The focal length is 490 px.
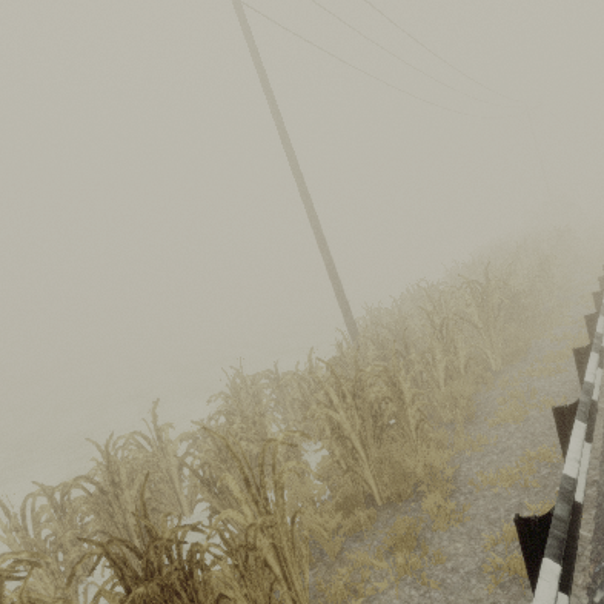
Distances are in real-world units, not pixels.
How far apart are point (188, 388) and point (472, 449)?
19284 mm

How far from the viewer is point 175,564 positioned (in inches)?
127

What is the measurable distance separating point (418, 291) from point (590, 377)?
10538mm

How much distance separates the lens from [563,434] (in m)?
4.55

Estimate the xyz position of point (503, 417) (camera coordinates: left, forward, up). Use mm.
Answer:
(-2951, 6834, -1705)

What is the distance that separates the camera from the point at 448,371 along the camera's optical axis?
759cm

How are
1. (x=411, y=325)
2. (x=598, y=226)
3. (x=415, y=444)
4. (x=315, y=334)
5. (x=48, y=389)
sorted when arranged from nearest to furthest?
(x=415, y=444)
(x=411, y=325)
(x=315, y=334)
(x=598, y=226)
(x=48, y=389)

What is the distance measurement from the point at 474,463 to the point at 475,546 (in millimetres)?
1746

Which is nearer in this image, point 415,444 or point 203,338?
point 415,444

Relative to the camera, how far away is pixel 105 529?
602 cm

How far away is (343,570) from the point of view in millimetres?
4554

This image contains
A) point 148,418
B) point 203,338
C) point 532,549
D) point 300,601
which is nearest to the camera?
point 532,549

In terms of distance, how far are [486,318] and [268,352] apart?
1873 cm

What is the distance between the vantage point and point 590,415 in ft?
14.6

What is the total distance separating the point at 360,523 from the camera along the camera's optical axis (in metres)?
5.25

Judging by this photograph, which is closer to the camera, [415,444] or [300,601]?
[300,601]

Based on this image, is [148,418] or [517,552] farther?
[148,418]

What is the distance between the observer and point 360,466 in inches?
230

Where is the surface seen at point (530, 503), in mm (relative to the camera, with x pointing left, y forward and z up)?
(-2341, 4675, -2068)
